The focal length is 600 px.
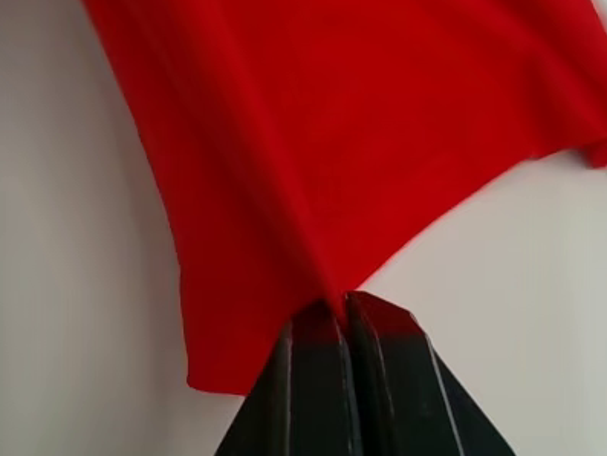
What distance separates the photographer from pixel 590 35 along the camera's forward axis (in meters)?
0.187

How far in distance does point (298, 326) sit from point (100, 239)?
53mm

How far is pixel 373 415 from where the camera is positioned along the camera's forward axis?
0.212ft

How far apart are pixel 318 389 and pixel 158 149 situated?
0.071 meters

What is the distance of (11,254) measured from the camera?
0.111 metres

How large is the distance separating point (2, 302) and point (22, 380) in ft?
0.047

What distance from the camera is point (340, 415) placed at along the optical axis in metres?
0.063

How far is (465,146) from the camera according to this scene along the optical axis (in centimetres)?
16.7

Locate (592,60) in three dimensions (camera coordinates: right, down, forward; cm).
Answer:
(9.0, -5.2, 18.6)

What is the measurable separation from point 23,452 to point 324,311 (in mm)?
60

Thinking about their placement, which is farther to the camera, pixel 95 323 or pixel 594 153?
pixel 594 153

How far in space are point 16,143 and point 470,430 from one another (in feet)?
0.331

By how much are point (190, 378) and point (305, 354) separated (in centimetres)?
4.7

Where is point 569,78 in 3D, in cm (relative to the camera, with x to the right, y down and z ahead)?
(8.2, -4.6, 18.4)

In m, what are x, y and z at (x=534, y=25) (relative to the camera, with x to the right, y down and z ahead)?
(0.071, -0.062, 0.184)

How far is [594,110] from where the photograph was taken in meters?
0.185

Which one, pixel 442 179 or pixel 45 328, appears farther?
pixel 442 179

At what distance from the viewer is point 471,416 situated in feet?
0.217

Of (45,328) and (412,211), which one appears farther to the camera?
(412,211)

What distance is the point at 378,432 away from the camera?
2.46 inches

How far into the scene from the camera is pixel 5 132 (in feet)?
0.392
